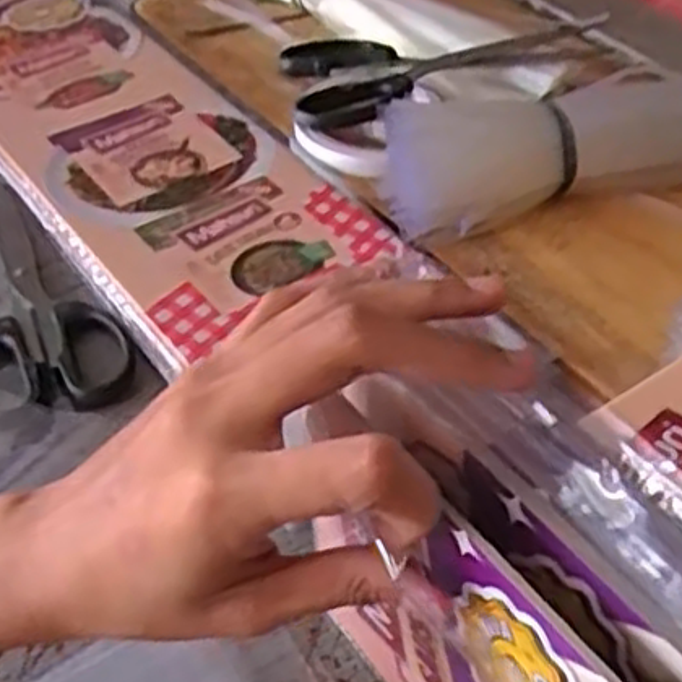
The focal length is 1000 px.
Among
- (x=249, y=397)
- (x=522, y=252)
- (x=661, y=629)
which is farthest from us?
(x=522, y=252)

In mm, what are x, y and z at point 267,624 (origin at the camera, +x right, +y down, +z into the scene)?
(-19, 73, 254)

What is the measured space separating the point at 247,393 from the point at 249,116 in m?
0.406

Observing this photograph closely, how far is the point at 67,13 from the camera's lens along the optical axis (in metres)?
0.727

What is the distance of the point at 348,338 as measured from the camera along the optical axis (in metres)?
0.235

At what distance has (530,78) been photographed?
59.3cm

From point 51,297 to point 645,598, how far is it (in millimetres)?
378

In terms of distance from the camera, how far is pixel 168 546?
244 millimetres

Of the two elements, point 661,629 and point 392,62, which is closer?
point 661,629

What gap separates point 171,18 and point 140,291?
10.88 inches

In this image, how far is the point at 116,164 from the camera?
576 millimetres

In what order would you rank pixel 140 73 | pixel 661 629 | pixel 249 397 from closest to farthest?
pixel 661 629 → pixel 249 397 → pixel 140 73

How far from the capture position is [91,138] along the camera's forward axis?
59.3cm

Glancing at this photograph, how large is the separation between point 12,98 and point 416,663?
1.567 feet

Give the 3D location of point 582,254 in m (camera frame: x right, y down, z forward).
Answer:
(0.121, -0.043, 0.502)

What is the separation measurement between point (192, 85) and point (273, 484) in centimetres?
45.2

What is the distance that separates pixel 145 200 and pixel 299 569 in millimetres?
338

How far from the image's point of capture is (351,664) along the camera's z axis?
0.357m

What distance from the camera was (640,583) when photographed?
8.64 inches

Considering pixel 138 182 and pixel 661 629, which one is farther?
pixel 138 182

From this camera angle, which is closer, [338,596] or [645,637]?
[645,637]

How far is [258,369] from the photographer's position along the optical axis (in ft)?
0.790

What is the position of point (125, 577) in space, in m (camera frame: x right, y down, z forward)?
(-0.054, 0.060, 0.253)
